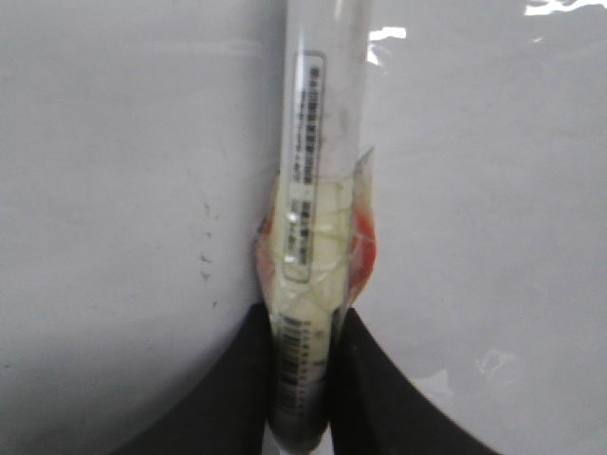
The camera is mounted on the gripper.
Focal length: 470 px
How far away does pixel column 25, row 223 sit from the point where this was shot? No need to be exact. Maybe 4 in.
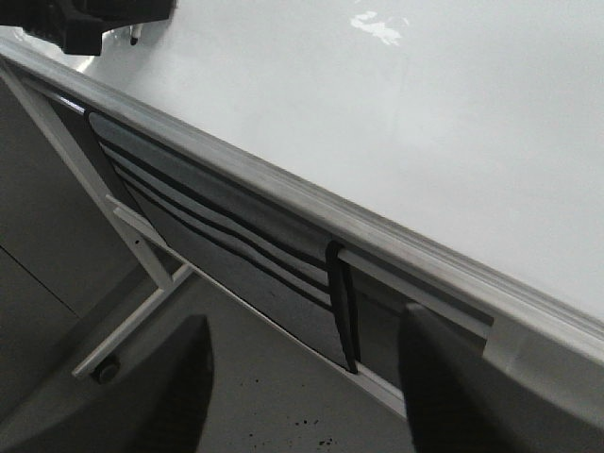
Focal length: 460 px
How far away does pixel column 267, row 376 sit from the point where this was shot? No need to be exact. Maybe 43 in.
